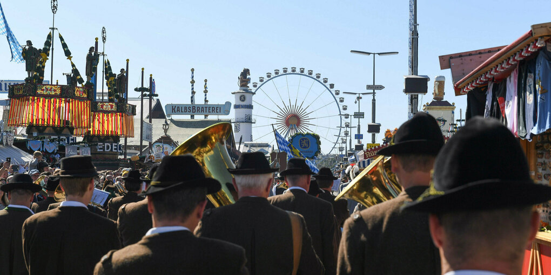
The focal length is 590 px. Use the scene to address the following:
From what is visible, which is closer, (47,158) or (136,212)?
(136,212)

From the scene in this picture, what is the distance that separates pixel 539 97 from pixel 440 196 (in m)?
6.54

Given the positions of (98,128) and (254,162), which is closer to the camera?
(254,162)

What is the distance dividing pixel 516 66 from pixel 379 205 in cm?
597

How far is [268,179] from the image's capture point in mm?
4375

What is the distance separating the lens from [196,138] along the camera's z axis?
16.3 ft

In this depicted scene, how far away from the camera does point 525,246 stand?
1655 mm

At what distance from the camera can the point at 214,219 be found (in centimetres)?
409

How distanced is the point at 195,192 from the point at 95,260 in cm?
176

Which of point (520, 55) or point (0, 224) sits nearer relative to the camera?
point (0, 224)

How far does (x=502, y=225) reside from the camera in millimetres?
1612

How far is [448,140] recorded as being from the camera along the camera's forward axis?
1742 mm

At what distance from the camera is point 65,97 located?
3884 centimetres

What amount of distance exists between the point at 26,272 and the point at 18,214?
86cm

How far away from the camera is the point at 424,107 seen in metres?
48.4

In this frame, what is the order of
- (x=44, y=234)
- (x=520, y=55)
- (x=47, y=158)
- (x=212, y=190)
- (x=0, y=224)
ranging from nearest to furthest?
(x=212, y=190) < (x=44, y=234) < (x=0, y=224) < (x=520, y=55) < (x=47, y=158)

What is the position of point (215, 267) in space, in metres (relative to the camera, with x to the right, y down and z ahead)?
(-0.28, 0.61, 2.77)

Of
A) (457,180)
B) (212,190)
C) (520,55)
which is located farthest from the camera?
(520,55)

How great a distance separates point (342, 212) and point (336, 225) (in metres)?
2.38

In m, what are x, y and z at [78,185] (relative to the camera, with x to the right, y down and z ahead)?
(-1.50, 0.36, 4.50)

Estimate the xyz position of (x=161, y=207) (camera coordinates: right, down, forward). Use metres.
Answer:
(-0.54, 0.33, 2.81)

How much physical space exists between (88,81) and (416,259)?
40859mm

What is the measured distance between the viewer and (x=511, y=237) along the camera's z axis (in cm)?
162
